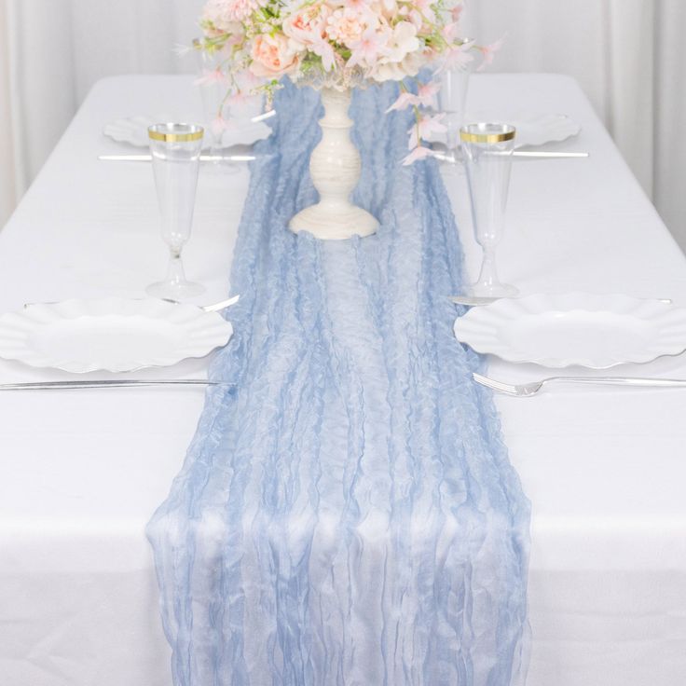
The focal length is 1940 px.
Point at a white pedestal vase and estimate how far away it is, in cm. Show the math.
Position in the image: (336, 177)
Edges: (334, 89), (334, 239)
Size in pixels = 239 − 89 = 150 px
Real size ≈ 16.4 cm
Distance from the camera = focal length × real size / size in pixels = 1940 × 16.4 / 150 = 212.1 cm
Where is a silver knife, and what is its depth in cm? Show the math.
Position in the image: (490, 299)
Edges: (447, 297), (671, 301)
Size in pixels = √((671 − 447)² + (301 − 297)²) = 224 px
Real size ≈ 22.4 cm
Distance from the camera = focal length × real size / size in pixels = 1940 × 22.4 / 224 = 194.0 cm
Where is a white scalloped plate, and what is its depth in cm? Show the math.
Position in the image: (142, 124)
Edges: (102, 128), (270, 131)
Size in pixels = √((270 − 102)² + (131 − 128)²) = 168 px
Real size ≈ 22.0 cm
Distance from the camera = focal length × real size / size in pixels = 1940 × 22.0 / 168 = 254.0 cm
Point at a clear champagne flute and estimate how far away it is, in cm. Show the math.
Position in the image: (176, 198)
Edges: (176, 124), (176, 299)
Size in pixels = 299 − 124 = 175 px
Real size ≈ 17.4 cm
Distance from the camera = focal length × real size / size in pixels = 1940 × 17.4 / 175 = 192.9 cm
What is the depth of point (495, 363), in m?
1.80
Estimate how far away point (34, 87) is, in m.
3.34
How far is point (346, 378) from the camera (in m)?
1.75
